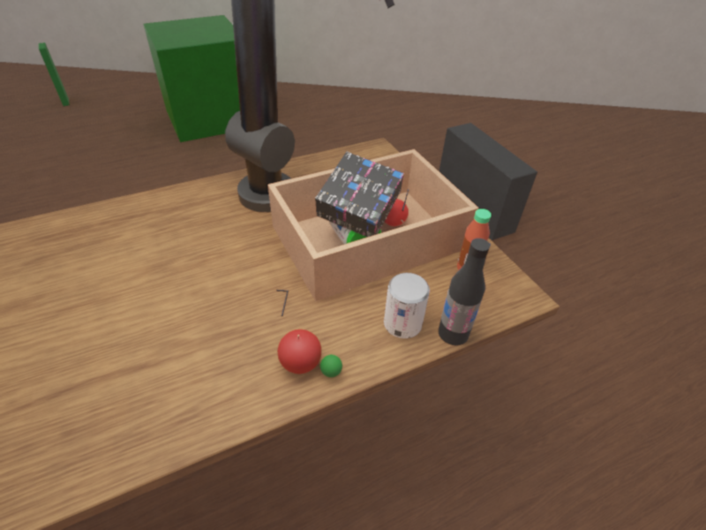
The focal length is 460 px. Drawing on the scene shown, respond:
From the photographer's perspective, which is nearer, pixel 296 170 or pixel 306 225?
pixel 306 225

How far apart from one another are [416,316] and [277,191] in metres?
0.413

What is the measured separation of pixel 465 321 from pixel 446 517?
82.4 cm

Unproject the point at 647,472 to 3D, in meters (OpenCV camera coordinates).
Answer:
(0.931, 0.654, 1.444)

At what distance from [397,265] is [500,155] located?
136.2cm

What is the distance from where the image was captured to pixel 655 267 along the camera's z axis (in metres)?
2.119

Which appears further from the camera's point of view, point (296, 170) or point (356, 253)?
point (296, 170)

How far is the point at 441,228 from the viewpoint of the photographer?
963 millimetres

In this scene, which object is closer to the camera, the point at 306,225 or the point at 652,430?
the point at 306,225

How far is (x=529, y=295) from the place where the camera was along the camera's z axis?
3.157 feet

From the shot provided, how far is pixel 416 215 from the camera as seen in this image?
3.739 feet

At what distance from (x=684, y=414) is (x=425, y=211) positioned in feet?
4.101

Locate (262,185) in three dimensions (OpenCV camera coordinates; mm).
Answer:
(-220, -192, 1108)

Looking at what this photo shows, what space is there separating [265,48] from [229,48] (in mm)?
1887

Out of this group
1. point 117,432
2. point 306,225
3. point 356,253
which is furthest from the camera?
point 306,225

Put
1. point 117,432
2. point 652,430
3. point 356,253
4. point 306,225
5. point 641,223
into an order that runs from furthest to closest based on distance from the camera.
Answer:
point 641,223, point 652,430, point 306,225, point 356,253, point 117,432

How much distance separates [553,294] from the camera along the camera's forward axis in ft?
6.481

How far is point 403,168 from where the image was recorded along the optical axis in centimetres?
114.7

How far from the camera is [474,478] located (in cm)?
141.3

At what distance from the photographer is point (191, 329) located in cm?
87.2

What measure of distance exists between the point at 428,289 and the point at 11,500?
2.314 feet

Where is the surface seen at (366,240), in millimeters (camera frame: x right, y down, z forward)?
(27, -47, 888)

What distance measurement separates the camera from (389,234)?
2.965 ft
